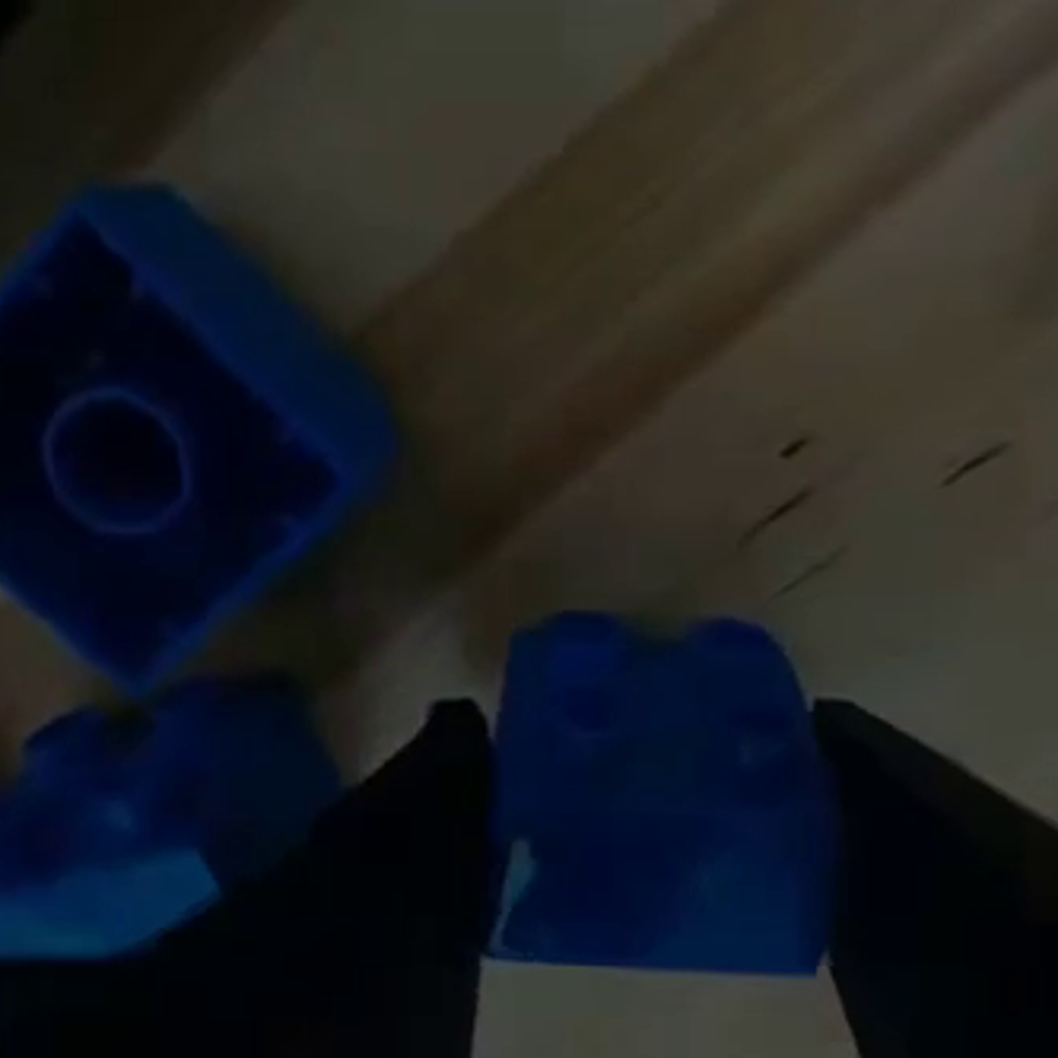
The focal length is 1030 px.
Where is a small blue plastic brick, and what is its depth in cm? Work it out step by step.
Location: (135, 443)
Edges: (6, 585), (274, 288)
Apparent span = √((274 − 6)² + (585 − 288)²) = 400 px
True span ≈ 3.6 cm
Depth = focal length × true span ÷ apparent span = 1030 × 3.6 ÷ 400 = 9.3 cm
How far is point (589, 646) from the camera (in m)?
0.109
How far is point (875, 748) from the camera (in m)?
0.093
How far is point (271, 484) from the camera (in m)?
0.093
